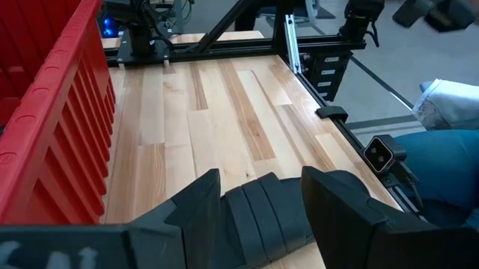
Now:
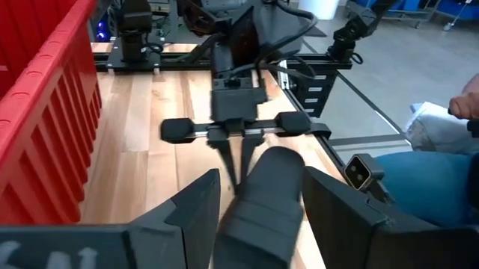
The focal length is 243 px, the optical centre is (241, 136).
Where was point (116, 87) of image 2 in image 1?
[128, 81]
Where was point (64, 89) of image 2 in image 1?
[80, 84]
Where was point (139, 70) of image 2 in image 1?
[149, 63]
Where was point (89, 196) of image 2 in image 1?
[111, 189]
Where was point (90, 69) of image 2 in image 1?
[102, 65]
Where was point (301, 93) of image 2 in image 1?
[313, 76]
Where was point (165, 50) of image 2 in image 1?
[173, 41]
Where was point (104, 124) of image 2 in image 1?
[119, 118]
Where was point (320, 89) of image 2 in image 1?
[333, 71]
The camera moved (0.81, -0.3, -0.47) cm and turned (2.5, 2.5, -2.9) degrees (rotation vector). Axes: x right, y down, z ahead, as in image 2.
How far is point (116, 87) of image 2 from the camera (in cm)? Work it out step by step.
In image 1: (128, 81)
Lens distortion: small
Without the rotation = (128, 81) rotated by (-2.5, -2.5, 2.9) degrees = (119, 85)
Parallax in x = 119 - 116 = 3 px, too small to triangulate
Depth by eye ≈ 55.9 cm
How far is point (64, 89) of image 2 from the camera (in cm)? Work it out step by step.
In image 1: (80, 84)
Lens distortion: small
Without the rotation = (80, 84) rotated by (-2.5, -2.5, 2.9) degrees = (69, 85)
Parallax in x = 69 - 64 = 5 px, too small to triangulate
Depth by eye ≈ 26.8 cm
